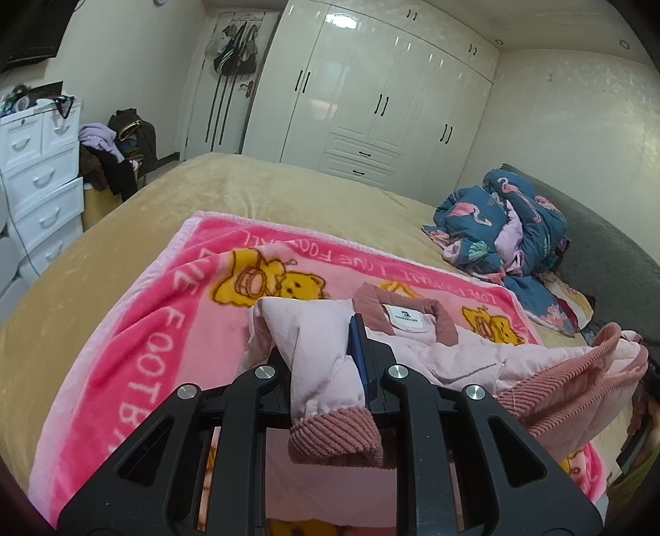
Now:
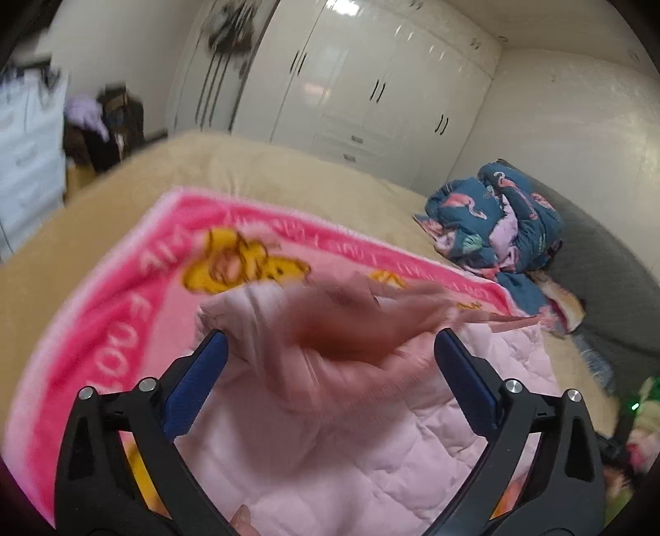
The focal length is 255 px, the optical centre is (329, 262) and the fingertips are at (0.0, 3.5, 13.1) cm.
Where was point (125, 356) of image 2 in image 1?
[163, 360]
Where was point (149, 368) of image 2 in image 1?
[186, 370]
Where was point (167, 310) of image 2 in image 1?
[199, 320]
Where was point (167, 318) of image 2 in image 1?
[200, 327]
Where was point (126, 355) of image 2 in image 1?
[164, 359]
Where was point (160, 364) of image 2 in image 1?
[195, 366]
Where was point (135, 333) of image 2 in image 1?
[172, 340]
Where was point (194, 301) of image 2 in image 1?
[223, 312]
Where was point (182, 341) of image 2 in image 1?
[214, 346]
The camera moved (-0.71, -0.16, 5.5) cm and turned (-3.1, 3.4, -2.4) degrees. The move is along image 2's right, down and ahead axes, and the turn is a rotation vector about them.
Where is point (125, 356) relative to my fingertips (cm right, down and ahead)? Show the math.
Match in image 1: (163, 360)
Lens distortion: too large to triangulate
Estimated depth ≈ 20.7 cm
Right of the camera ≈ -23.6 cm
Down from the camera ≈ 10.9 cm
From the fingertips = (right, down, depth) - fingertips = (-23.6, 10.9, 20.7) - (0.0, 3.5, 13.1) = (-23.6, 7.4, 7.6) cm
Between the fingers? no
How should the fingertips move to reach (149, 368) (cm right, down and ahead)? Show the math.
Match in image 1: (186, 370)
Lens distortion: too large to triangulate
Estimated depth ≈ 21.5 cm
Right of the camera ≈ -20.3 cm
Down from the camera ≈ 12.0 cm
From the fingertips = (right, down, depth) - fingertips = (-20.3, 12.0, 21.5) - (0.0, 3.5, 13.1) = (-20.3, 8.5, 8.4) cm
Between the fingers? no
